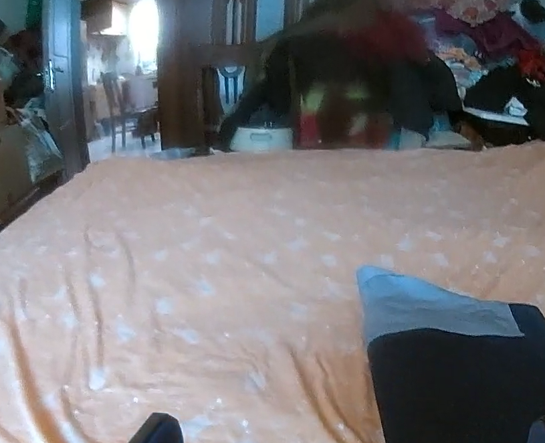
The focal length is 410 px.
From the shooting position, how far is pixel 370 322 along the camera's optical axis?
1.750ft

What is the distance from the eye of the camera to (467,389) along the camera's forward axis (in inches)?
15.65

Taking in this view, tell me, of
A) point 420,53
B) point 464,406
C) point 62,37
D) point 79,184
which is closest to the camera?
point 464,406

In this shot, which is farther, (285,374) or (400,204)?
(400,204)

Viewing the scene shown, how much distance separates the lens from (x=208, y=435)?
1.264 ft

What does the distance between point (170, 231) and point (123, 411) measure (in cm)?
47.3

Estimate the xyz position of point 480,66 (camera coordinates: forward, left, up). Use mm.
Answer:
(1737, -955, 806)

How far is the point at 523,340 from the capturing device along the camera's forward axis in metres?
0.458

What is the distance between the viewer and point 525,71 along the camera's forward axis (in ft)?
5.111

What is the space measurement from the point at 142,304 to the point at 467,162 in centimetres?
108.2

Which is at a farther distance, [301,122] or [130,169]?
[301,122]

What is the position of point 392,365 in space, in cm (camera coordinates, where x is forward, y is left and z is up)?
(44.8, -14.0, -16.9)

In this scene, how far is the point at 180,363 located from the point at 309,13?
2060mm

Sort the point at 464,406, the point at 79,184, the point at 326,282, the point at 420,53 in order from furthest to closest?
the point at 420,53 > the point at 79,184 > the point at 326,282 > the point at 464,406

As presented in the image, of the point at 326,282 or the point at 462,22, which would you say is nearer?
the point at 326,282

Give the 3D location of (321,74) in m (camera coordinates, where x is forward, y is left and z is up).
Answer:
(1.762, -0.191, 0.663)

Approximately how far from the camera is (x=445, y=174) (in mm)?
1123

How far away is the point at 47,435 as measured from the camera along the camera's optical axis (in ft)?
1.239

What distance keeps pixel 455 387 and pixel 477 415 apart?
47 mm

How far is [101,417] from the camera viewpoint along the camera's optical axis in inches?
16.09

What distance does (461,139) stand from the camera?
1623 millimetres

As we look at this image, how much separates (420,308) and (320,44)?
4.836 ft

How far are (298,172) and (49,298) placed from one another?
73.9cm
